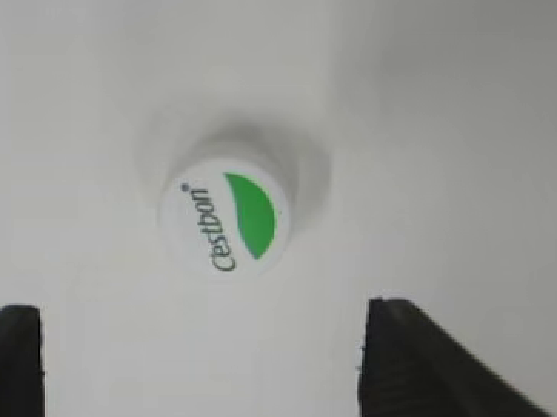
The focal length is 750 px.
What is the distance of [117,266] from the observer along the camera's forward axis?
185 mm

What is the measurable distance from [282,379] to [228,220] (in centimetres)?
4.9

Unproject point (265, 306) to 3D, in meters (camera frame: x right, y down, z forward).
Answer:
(-0.003, 0.024, 0.187)

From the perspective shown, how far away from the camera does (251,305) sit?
18.7 cm

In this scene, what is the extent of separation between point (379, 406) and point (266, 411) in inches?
3.50

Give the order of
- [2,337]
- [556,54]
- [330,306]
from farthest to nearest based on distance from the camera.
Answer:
1. [330,306]
2. [556,54]
3. [2,337]

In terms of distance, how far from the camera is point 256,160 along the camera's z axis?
6.65 inches

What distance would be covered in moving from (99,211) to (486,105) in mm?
92

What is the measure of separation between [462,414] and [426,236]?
0.310 feet

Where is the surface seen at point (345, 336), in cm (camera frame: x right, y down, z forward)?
(1.6, 3.1, 18.9)

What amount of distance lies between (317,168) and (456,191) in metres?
0.03

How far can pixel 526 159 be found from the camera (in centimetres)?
17.2

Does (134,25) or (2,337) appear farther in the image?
(134,25)

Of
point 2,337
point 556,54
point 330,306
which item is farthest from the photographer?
point 330,306

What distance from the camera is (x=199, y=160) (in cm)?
17.0

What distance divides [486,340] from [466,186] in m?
0.04

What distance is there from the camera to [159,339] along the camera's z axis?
0.19 m

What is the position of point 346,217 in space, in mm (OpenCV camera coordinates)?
(16, 2, 178)

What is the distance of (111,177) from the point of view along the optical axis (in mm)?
176

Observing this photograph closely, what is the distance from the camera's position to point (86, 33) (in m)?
0.17

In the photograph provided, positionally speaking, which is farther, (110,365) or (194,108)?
(110,365)

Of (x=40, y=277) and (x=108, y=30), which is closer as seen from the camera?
(x=108, y=30)

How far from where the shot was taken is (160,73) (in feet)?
0.55
